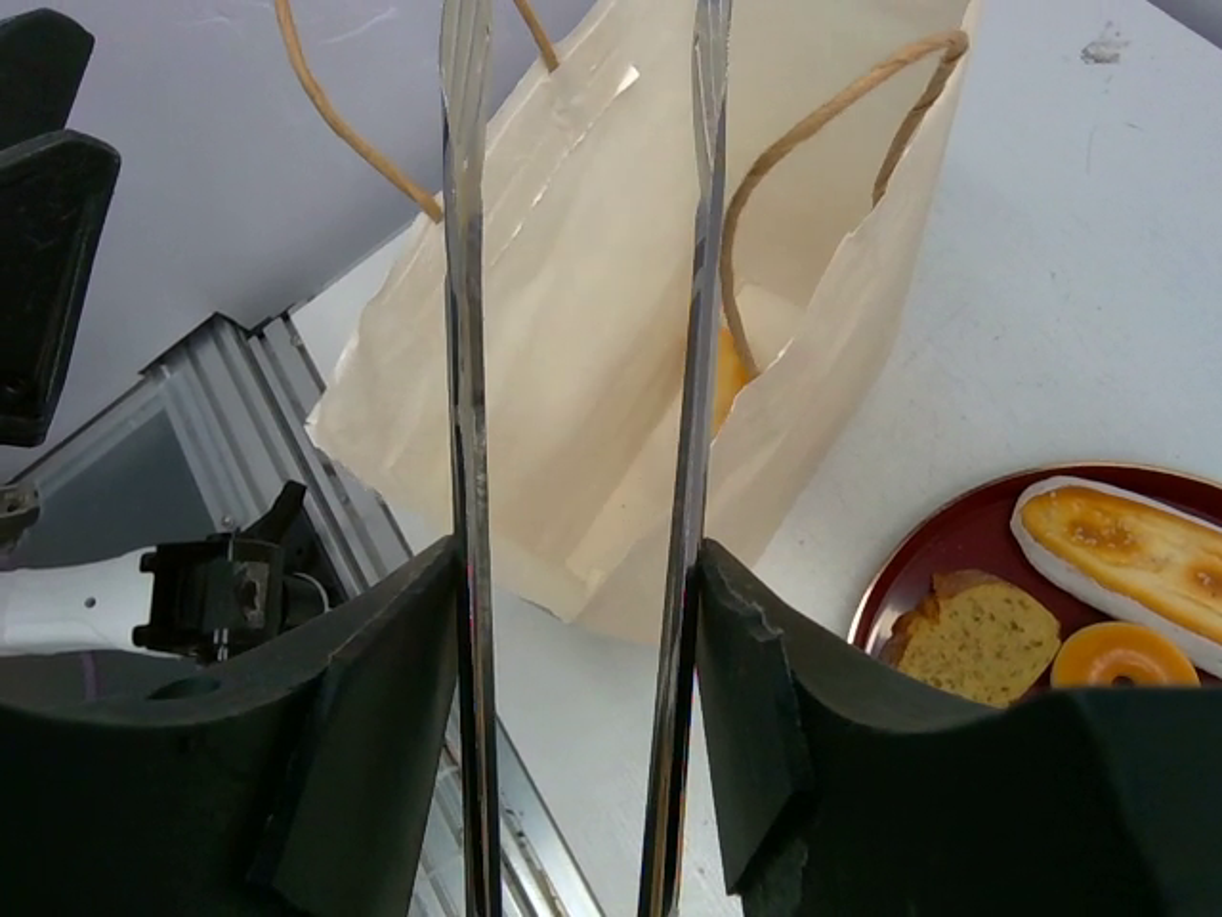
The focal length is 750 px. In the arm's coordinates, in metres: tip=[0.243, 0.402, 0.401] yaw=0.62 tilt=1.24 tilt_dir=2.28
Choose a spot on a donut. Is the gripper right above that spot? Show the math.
Donut: at (1110, 654)
Spot straight below the gripper: (751, 683)
Offset right in the image ≈ 0.204 m
Offset up in the image ≈ 0.010 m
Image right, in the arm's axes = (cos(yaw), sin(yaw)) = (cos(0.62), sin(0.62)) = (0.814, 0.581)
Image up, in the arm's axes = (-sin(yaw), cos(yaw)) = (-0.581, 0.814)
Move = offset right × image right + offset up × image up = 0.204 × (0.814, 0.581) + 0.010 × (-0.581, 0.814) = (0.160, 0.127) m
New position = tip + move = (0.243, 0.402) + (0.160, 0.127) = (0.403, 0.529) m
Length of the move = √(0.160² + 0.127²) = 0.204 m
Lined up (within 0.02 m)? 0.204 ≥ 0.02, so no
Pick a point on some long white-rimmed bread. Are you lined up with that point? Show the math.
Long white-rimmed bread: at (1131, 554)
Spot straight below the gripper: (751, 683)
Offset right in the image ≈ 0.221 m
Offset up in the image ≈ 0.063 m
Image right, in the arm's axes = (cos(yaw), sin(yaw)) = (cos(0.62), sin(0.62)) = (0.814, 0.581)
Image up, in the arm's axes = (-sin(yaw), cos(yaw)) = (-0.581, 0.814)
Move = offset right × image right + offset up × image up = 0.221 × (0.814, 0.581) + 0.063 × (-0.581, 0.814) = (0.143, 0.180) m
New position = tip + move = (0.243, 0.402) + (0.143, 0.180) = (0.386, 0.582) m
Length of the move = √(0.143² + 0.180²) = 0.230 m
Lined up (within 0.02 m)? 0.230 ≥ 0.02, so no
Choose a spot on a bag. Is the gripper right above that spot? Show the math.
Bag: at (592, 191)
Spot straight below the gripper: (751, 683)
Offset right in the image ≈ -0.040 m
Offset up in the image ≈ 0.204 m
Image right, in the arm's axes = (cos(yaw), sin(yaw)) = (cos(0.62), sin(0.62)) = (0.814, 0.581)
Image up, in the arm's axes = (-sin(yaw), cos(yaw)) = (-0.581, 0.814)
Move = offset right × image right + offset up × image up = -0.040 × (0.814, 0.581) + 0.204 × (-0.581, 0.814) = (-0.151, 0.143) m
New position = tip + move = (0.243, 0.402) + (-0.151, 0.143) = (0.092, 0.545) m
Length of the move = √((-0.151)² + 0.143²) = 0.208 m
Lined up (within 0.02 m)? 0.208 ≥ 0.02, so no
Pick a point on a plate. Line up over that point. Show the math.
Plate: at (965, 535)
Spot straight below the gripper: (751, 683)
Offset right in the image ≈ 0.142 m
Offset up in the image ≈ 0.089 m
Image right, in the arm's axes = (cos(yaw), sin(yaw)) = (cos(0.62), sin(0.62)) = (0.814, 0.581)
Image up, in the arm's axes = (-sin(yaw), cos(yaw)) = (-0.581, 0.814)
Move = offset right × image right + offset up × image up = 0.142 × (0.814, 0.581) + 0.089 × (-0.581, 0.814) = (0.064, 0.155) m
New position = tip + move = (0.243, 0.402) + (0.064, 0.155) = (0.307, 0.557) m
Length of the move = √(0.064² + 0.155²) = 0.168 m
Lined up already (within 0.02 m)? 0.168 ≥ 0.02, so no
